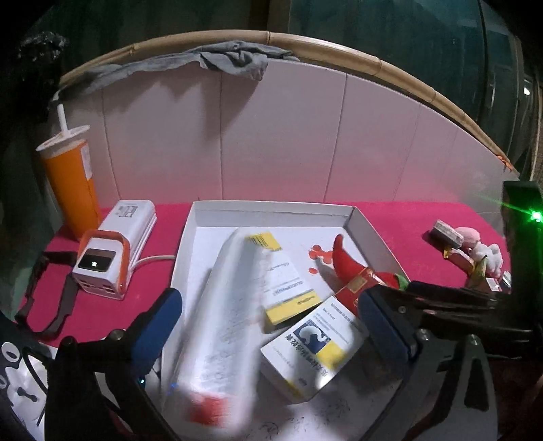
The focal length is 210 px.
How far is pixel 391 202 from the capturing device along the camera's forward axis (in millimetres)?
439

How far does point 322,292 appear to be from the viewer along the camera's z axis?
0.751ft

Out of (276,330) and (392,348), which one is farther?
(276,330)

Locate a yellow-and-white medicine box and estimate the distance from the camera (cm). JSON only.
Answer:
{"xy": [282, 281], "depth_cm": 20.7}

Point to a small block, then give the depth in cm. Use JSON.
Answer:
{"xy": [448, 234], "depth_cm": 29.1}

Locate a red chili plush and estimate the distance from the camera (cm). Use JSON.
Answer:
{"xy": [346, 261], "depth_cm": 22.7}

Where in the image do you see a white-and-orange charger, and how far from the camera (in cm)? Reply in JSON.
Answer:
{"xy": [102, 268], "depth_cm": 16.7}

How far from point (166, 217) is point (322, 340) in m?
0.289

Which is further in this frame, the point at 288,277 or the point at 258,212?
the point at 258,212

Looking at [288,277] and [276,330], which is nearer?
[276,330]

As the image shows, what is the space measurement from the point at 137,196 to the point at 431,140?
25.26 inches

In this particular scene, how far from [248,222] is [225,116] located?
0.541 feet

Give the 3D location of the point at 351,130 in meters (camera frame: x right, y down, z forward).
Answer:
(0.144, -0.174, 0.321)

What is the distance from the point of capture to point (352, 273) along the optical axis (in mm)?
215

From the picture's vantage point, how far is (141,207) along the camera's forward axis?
0.255 m

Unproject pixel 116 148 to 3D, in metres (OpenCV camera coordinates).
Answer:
(-0.250, -0.131, 0.253)

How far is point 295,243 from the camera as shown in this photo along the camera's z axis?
0.960 ft

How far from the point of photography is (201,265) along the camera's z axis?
0.240 m

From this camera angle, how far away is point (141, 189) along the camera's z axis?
31.0 centimetres

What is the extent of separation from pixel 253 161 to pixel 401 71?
375 millimetres

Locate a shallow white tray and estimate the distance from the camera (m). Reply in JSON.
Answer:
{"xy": [272, 208], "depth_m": 0.300}

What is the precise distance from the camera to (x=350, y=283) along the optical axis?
0.184 metres

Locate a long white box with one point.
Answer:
(224, 322)
